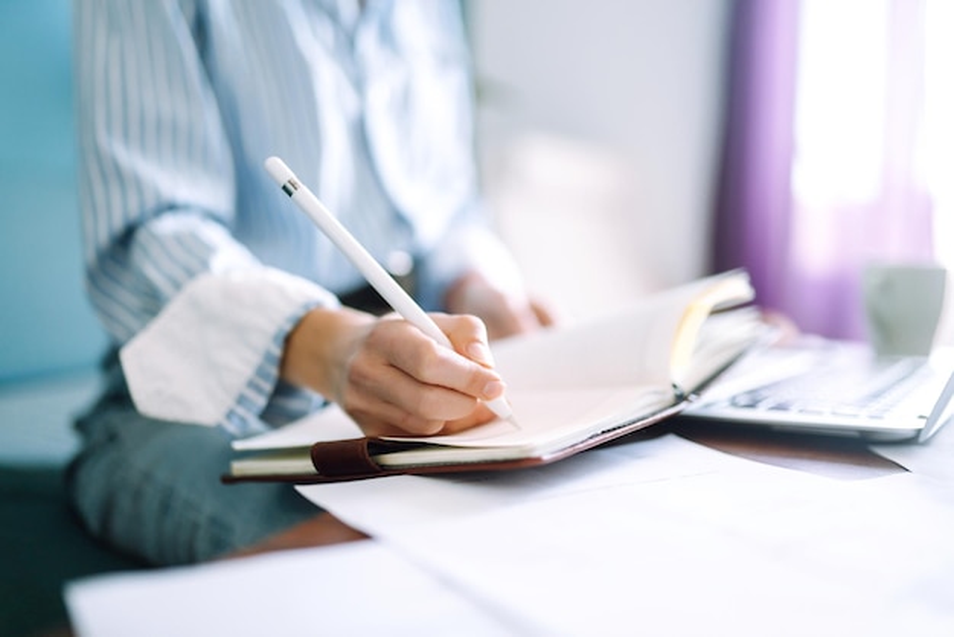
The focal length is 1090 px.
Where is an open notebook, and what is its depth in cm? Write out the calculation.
Location: (544, 390)
Endpoints: (224, 477), (759, 322)
Apparent size = √((759 - 224)² + (477 - 322)²) = 557 px
Real size ≈ 29.6 cm
Depth = focal length × real size / apparent size = 1090 × 29.6 / 557 = 57.9 cm
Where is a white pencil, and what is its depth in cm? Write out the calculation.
Location: (366, 264)
Endpoints: (268, 157), (515, 422)
Apparent size = √((515 - 268)² + (422 - 157)²) = 362 px
Real size ≈ 17.2 cm
Depth = focal length × real size / apparent size = 1090 × 17.2 / 362 = 51.8 cm
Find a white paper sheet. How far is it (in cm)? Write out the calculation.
Location: (515, 488)
Endpoints: (300, 492), (758, 465)
Apparent size = √((758 - 300)² + (492 - 465)²) = 459 px
Real size ≈ 20.3 cm
Depth = focal length × real size / apparent size = 1090 × 20.3 / 459 = 48.2 cm
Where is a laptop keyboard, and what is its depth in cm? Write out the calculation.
Location: (840, 390)
Endpoints: (727, 404), (931, 374)
Apparent size = √((931 - 727)² + (404 - 374)²) = 206 px
Real size ≈ 11.7 cm
Depth = focal length × real size / apparent size = 1090 × 11.7 / 206 = 61.9 cm
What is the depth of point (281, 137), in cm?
83.7
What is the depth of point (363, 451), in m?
0.488
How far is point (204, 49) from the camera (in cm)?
80.2
